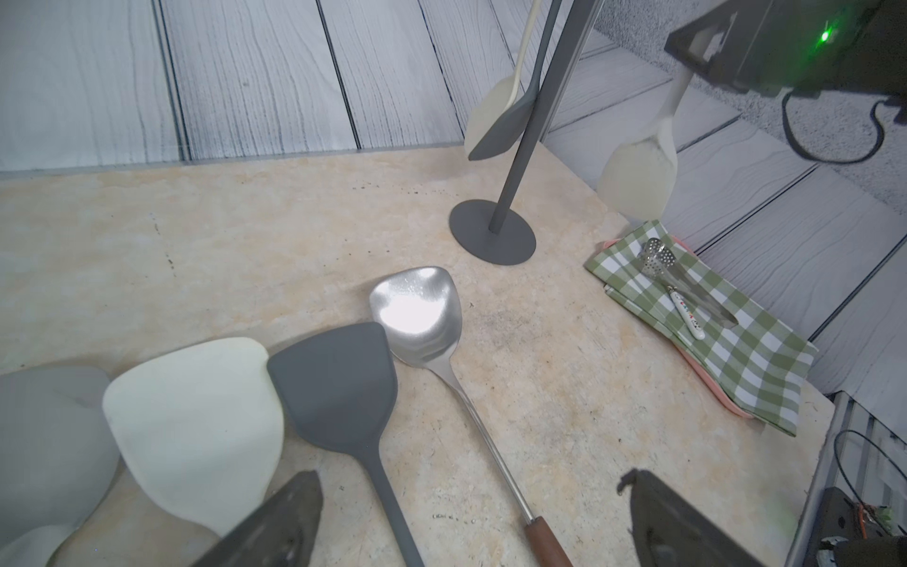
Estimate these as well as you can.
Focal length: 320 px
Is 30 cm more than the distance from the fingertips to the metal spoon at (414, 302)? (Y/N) Y
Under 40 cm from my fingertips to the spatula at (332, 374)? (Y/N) Y
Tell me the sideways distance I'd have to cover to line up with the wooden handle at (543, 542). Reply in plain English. About 6.1 cm to the right.
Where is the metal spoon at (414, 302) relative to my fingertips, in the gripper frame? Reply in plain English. You'd move 5.1 cm to the left, 5.8 cm down and 22.3 cm forward.
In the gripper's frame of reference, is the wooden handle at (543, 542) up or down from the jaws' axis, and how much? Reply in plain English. Go 17.9 cm down.
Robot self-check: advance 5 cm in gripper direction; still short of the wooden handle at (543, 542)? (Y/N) Y
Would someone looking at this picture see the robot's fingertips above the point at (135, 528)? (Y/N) Y.
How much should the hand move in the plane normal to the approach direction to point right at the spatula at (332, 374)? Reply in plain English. Aligning the claw with the spatula at (332, 374) in the end effector's frame takes 10.6 cm to the left and 7.7 cm down.
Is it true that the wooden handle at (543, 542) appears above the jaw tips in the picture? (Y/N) N.
